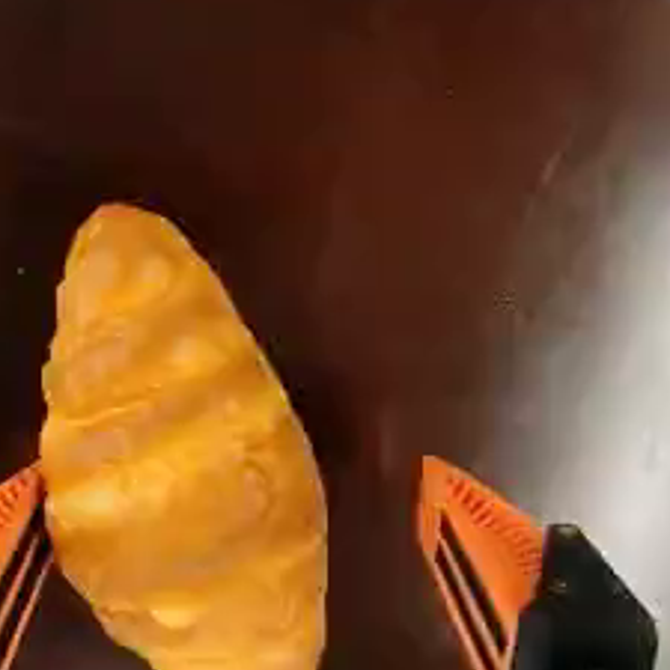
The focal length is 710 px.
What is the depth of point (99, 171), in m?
0.182
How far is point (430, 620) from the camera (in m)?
0.223
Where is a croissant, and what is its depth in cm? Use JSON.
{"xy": [186, 498], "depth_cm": 15.6}
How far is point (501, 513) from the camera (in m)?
0.162
